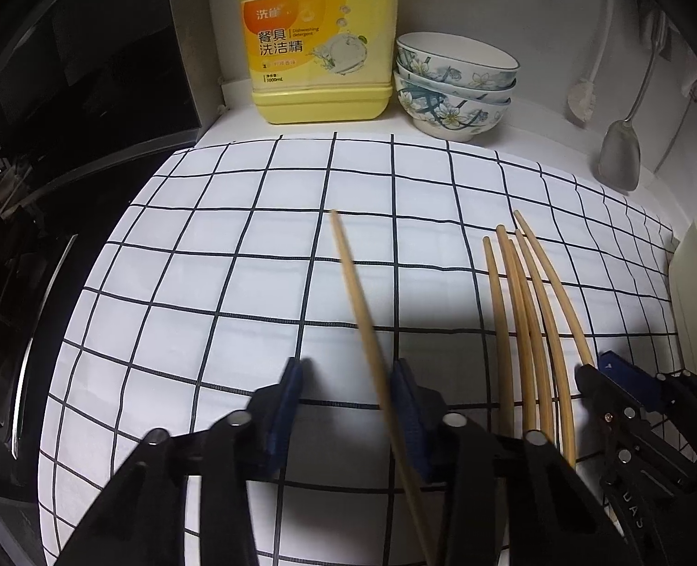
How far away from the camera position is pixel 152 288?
144 mm

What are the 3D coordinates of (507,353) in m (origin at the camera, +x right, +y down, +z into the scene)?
(0.083, 0.036, 0.128)

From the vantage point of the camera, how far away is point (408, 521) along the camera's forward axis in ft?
0.284

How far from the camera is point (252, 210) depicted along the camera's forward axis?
0.586ft

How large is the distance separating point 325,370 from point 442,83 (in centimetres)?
23.0

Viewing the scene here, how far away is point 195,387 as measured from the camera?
0.385 ft

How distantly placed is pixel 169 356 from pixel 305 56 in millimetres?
252

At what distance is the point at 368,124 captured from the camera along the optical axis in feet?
0.838

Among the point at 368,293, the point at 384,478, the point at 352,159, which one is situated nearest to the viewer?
the point at 384,478

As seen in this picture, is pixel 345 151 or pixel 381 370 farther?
pixel 345 151

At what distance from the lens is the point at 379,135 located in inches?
8.36

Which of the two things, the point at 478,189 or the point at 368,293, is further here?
the point at 478,189

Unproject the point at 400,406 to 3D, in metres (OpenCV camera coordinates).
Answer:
(0.019, 0.045, 0.094)

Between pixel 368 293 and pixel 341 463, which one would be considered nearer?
pixel 341 463

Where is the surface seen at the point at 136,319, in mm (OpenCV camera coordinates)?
(-125, 20, 132)

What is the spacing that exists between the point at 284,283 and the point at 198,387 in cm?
7.2

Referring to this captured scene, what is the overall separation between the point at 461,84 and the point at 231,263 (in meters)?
0.221

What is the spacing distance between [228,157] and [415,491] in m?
0.260

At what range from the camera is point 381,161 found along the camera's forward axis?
201 mm

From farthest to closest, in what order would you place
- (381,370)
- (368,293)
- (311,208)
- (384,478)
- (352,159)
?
(352,159), (311,208), (368,293), (381,370), (384,478)

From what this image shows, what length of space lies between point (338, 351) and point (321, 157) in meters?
0.148

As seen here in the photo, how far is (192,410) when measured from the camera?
0.111m

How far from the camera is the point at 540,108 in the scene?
25.9 cm
